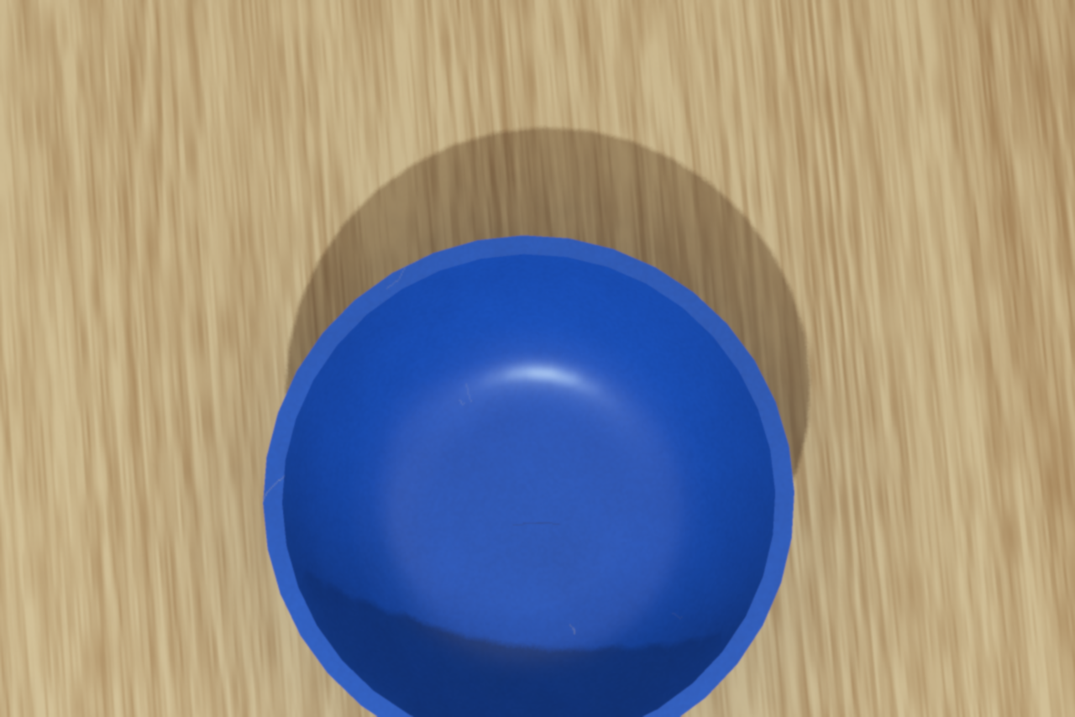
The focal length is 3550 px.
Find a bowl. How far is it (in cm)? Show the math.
Location: (528, 489)
Opposite edges: (265, 476), (792, 476)
Apparent size = 792 - 265 = 527 px
Actual size ≈ 8.2 cm
Distance from the camera = focal length * actual size / apparent size = 3550 * 8.2 / 527 = 55.2 cm
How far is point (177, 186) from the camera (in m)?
0.590
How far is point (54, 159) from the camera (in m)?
0.591
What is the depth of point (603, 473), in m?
0.580
